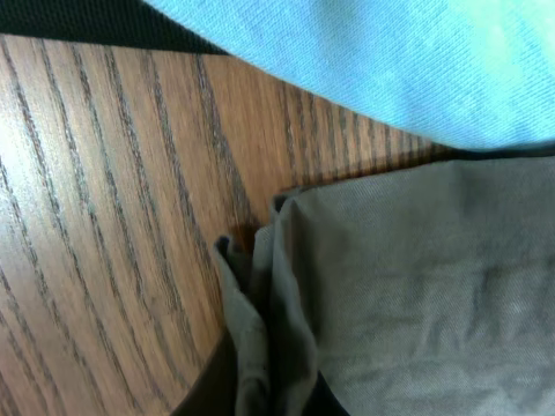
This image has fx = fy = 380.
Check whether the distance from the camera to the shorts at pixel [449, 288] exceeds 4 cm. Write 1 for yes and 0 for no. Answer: 1
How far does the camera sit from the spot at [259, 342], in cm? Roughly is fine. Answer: 8 cm
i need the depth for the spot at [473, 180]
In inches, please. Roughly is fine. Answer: 3 in
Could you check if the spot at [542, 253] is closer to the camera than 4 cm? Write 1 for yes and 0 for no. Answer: 0
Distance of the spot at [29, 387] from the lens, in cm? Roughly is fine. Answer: 9 cm
